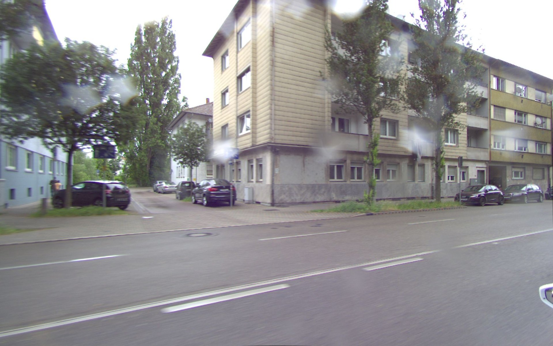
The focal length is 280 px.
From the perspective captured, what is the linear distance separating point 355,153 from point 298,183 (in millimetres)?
5202

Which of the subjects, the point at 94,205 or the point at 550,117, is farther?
the point at 550,117

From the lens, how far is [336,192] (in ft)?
62.2

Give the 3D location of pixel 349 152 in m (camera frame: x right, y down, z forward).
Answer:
(4.90, -1.50, 19.61)

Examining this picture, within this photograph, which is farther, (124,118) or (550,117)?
(550,117)

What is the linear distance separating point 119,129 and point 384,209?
1285cm

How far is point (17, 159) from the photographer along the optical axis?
17124 mm

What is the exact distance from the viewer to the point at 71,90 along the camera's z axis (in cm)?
1118

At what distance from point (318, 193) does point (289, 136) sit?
13.1 ft

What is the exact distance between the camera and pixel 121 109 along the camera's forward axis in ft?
46.7

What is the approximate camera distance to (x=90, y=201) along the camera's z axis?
1413cm

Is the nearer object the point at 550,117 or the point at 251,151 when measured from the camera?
the point at 251,151

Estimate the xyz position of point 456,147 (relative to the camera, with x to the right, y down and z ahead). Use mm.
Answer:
(16039, -2380, 25594)

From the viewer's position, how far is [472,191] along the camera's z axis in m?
19.3

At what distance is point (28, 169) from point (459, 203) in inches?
1106

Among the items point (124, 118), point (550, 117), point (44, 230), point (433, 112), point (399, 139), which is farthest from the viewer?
point (550, 117)

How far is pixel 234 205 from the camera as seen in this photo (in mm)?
16171

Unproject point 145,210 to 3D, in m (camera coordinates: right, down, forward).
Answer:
(-6.76, 1.70, 14.44)

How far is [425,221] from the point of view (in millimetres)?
10290

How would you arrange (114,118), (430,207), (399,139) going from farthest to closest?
(399,139) > (430,207) > (114,118)

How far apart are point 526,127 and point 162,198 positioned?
39.3 meters

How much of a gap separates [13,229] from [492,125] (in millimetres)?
36558

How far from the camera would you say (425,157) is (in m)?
23.9
